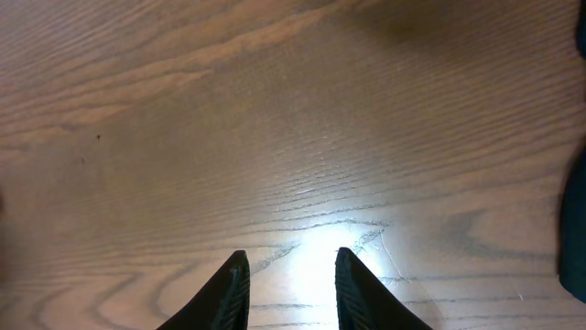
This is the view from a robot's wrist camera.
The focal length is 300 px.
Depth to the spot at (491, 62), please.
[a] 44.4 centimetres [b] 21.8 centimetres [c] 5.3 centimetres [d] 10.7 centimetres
[b]

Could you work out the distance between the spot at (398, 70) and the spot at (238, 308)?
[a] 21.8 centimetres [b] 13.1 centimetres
[a]

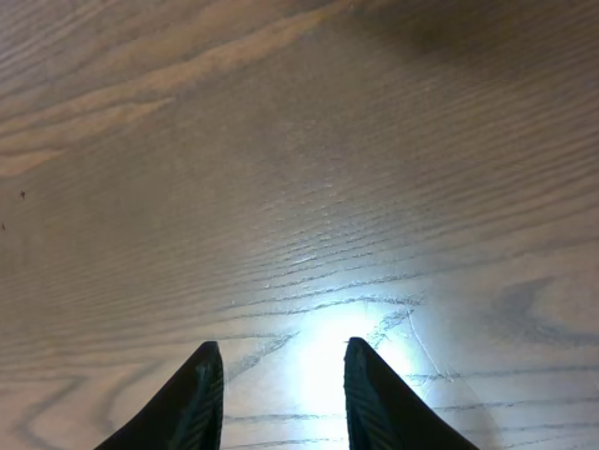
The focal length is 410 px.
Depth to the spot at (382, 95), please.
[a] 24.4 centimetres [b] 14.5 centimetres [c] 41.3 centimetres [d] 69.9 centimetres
[a]

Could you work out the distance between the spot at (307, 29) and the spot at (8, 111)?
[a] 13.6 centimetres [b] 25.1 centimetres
[b]

